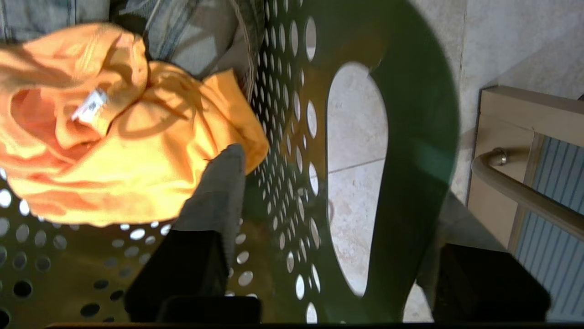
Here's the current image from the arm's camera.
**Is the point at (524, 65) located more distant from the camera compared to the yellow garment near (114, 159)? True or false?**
True

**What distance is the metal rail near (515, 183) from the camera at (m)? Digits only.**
0.409

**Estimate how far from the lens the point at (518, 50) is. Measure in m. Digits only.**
0.501

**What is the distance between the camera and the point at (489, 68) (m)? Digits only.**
0.502

